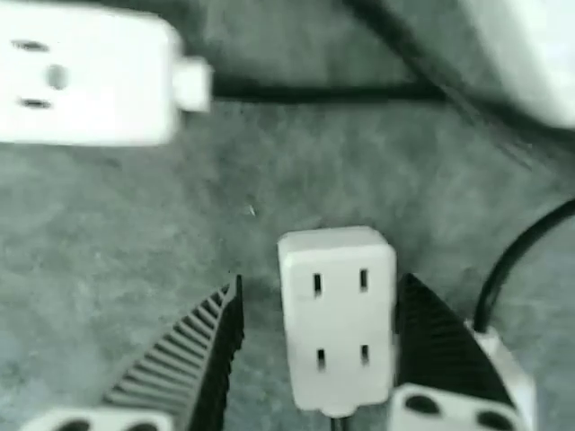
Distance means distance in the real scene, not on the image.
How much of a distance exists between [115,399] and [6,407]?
0.079 meters

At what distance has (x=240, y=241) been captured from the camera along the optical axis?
122 millimetres

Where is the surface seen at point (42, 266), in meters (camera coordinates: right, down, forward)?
(-0.070, 0.014, 0.117)

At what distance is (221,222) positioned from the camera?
0.120 meters

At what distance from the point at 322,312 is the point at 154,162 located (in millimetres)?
62

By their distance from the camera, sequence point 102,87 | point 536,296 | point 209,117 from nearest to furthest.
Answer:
point 102,87, point 209,117, point 536,296

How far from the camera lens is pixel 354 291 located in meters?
0.108

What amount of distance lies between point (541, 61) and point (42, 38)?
0.376ft

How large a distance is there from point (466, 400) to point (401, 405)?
0.43 inches

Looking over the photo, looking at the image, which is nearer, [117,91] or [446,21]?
[117,91]

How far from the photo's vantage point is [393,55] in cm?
11.4

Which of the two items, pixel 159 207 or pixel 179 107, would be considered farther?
pixel 159 207

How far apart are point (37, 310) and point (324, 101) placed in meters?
0.104

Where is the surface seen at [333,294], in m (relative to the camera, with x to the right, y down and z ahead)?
(0.013, 0.021, 0.108)

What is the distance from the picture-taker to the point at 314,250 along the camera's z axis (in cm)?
10.6

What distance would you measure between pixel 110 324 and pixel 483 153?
0.124 metres

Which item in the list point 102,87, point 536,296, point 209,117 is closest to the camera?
point 102,87

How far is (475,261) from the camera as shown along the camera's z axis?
131 mm

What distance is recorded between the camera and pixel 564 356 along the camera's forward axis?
144 mm

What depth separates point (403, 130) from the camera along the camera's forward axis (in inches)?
4.69

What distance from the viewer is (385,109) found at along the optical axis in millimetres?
117

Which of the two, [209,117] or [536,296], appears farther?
[536,296]

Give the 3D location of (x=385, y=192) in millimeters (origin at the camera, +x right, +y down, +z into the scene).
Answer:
(30, -7, 123)
